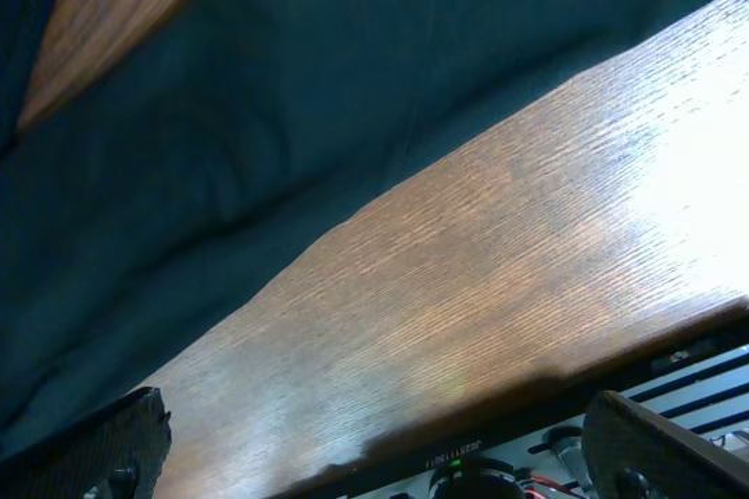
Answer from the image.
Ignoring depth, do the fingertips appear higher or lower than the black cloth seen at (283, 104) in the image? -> Lower.
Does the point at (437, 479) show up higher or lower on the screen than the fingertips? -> Lower.
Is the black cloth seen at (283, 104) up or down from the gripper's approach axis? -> Up.
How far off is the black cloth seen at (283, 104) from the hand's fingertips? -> 18.4 centimetres.
